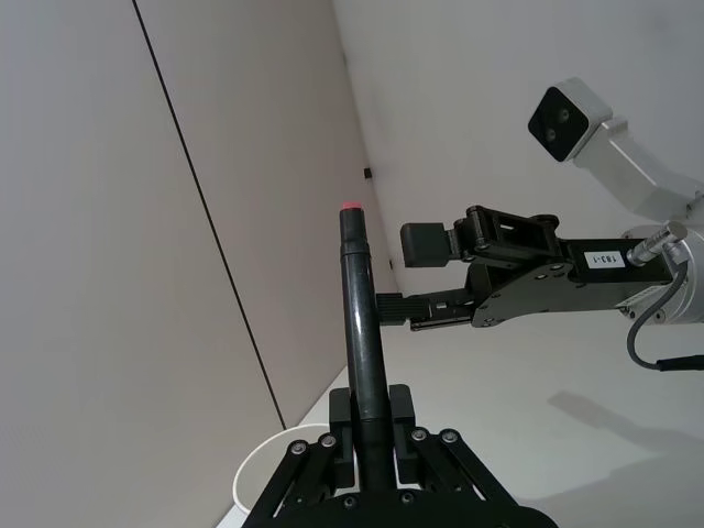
further back: the point at column 194, row 316 or the point at column 529, row 199 ... the point at column 529, row 199
the point at column 471, row 407 vs the point at column 149, row 366 closest ... the point at column 149, row 366
closer: the point at column 406, row 378 or the point at column 340, row 408 ... the point at column 340, row 408
